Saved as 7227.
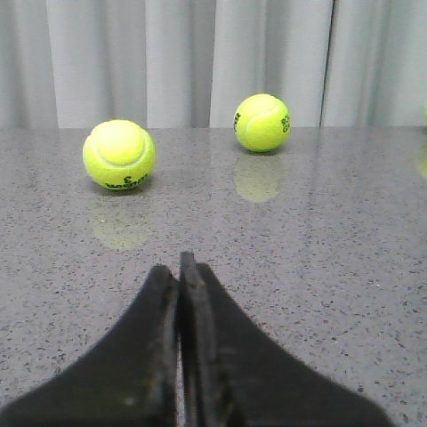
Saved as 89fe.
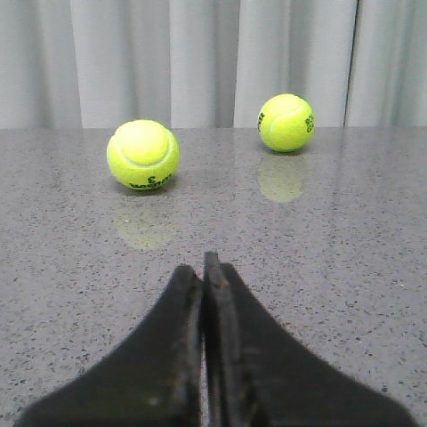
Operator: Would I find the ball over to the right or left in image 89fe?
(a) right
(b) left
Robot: b
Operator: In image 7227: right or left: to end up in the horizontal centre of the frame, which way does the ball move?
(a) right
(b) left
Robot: a
